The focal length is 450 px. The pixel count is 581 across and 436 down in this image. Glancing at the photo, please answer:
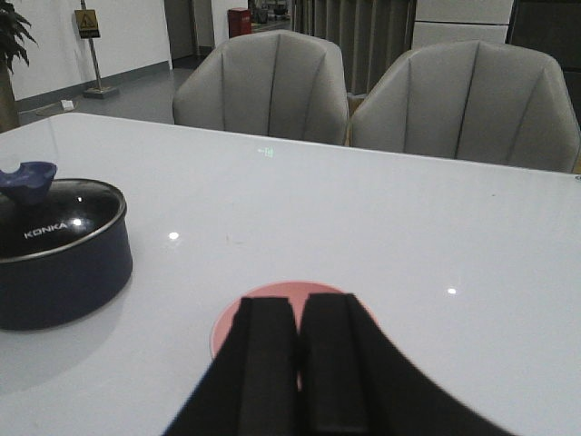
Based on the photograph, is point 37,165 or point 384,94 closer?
point 37,165

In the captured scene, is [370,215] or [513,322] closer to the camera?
[513,322]

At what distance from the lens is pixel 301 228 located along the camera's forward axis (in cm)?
61.6

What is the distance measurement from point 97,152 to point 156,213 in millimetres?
313

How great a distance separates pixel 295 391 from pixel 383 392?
17mm

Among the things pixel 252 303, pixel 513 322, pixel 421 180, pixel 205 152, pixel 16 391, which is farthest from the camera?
pixel 205 152

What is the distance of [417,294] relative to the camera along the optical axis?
492 millimetres

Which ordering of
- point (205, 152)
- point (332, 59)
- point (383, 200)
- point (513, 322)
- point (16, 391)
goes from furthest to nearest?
point (332, 59), point (205, 152), point (383, 200), point (513, 322), point (16, 391)

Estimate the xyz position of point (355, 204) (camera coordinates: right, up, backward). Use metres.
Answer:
(0.102, 0.004, -0.677)

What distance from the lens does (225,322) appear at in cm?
38.3

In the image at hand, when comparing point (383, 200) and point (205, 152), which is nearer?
point (383, 200)

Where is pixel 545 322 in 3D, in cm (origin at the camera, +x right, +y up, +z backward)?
(25.8, -11.6, -45.2)

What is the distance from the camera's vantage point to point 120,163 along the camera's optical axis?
0.83 m

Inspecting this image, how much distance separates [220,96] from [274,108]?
15.5 cm

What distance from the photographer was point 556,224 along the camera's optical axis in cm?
62.1

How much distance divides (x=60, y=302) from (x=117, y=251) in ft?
0.23

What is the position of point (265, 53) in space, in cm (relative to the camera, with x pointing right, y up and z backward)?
(-6.1, 42.3, -122.8)

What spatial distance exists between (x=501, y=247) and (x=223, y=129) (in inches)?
34.58

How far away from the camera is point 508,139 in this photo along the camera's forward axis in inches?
39.87

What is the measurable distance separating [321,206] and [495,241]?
23.9 cm

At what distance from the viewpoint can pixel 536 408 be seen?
366 millimetres

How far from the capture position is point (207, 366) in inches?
15.89

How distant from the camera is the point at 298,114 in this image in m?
1.20
